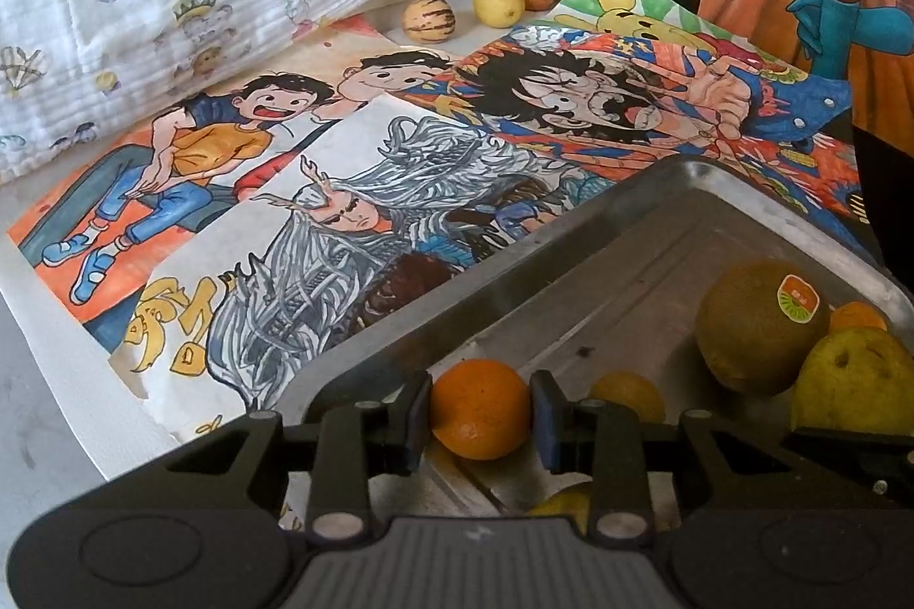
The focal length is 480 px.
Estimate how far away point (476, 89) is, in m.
0.375
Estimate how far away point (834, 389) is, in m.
0.118
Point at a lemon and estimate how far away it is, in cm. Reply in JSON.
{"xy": [497, 5], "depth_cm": 48.2}
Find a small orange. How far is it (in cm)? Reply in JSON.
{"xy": [480, 417], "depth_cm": 13.4}
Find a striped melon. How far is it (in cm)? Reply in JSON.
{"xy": [429, 19], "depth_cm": 42.6}
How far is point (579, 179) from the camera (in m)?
0.285
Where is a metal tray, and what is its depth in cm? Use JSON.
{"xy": [607, 220], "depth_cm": 24.1}
